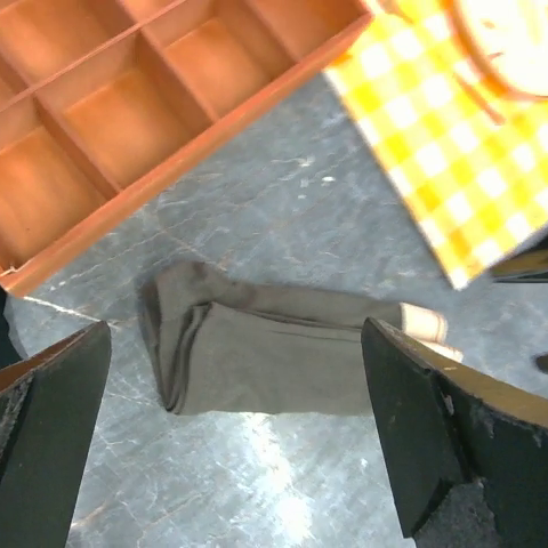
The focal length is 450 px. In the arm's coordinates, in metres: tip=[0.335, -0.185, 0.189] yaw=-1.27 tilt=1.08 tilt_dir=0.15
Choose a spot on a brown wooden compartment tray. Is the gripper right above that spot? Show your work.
Brown wooden compartment tray: at (34, 119)
Going straight down, the gripper lands at: (170, 344)
Gap right in the image ≈ -0.097 m
Gap up in the image ≈ 0.149 m
Image right, in the arm's axes = (cos(yaw), sin(yaw)) = (cos(-1.27), sin(-1.27)) = (0.296, -0.955)
Image up, in the arm's axes = (-sin(yaw), cos(yaw)) = (0.955, 0.296)
Move = gap right * image right + gap up * image up = -0.097 * (0.296, -0.955) + 0.149 * (0.955, 0.296) = (0.114, 0.137) m
Goal = tip + move = (0.335, -0.185) + (0.114, 0.137) = (0.449, -0.048) m
Distance to move = sqrt(0.114^2 + 0.137^2) = 0.178 m
Lined up (within 0.02 m)? 0.178 >= 0.02, so no
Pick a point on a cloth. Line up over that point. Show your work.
Cloth: at (232, 345)
Going straight down, the gripper lands at: (170, 344)
Gap right in the image ≈ 0.045 m
Gap up in the image ≈ -0.001 m
Image right, in the arm's axes = (cos(yaw), sin(yaw)) = (cos(-1.27), sin(-1.27)) = (0.296, -0.955)
Image up, in the arm's axes = (-sin(yaw), cos(yaw)) = (0.955, 0.296)
Move = gap right * image right + gap up * image up = 0.045 * (0.296, -0.955) + (-0.001) * (0.955, 0.296) = (0.012, -0.043) m
Goal = tip + move = (0.335, -0.185) + (0.012, -0.043) = (0.347, -0.228) m
Distance to move = sqrt(0.012^2 + (-0.043)^2) = 0.045 m
Lined up before the move (within 0.02 m)? 0.045 >= 0.02, so no
